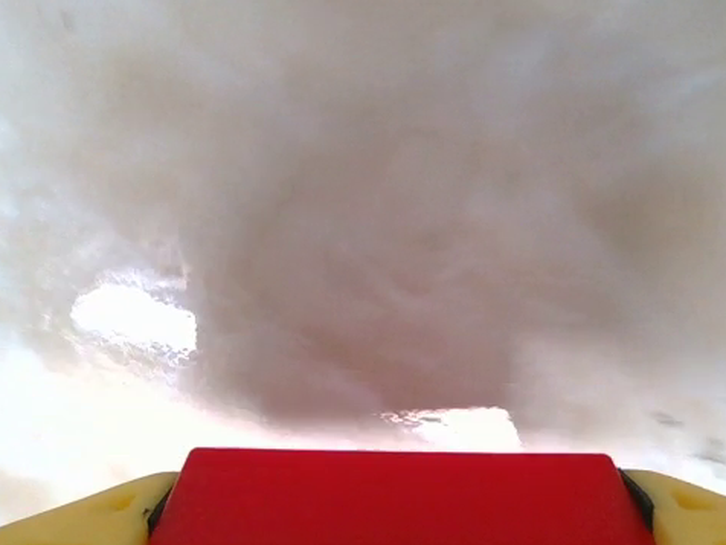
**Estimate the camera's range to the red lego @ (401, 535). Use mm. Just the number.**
73

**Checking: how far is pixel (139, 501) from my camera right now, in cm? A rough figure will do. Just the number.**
8

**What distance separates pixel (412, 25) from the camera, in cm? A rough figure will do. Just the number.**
10

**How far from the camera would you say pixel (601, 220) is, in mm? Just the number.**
112

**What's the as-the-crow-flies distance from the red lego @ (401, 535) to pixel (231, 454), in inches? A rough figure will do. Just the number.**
1

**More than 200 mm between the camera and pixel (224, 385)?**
No

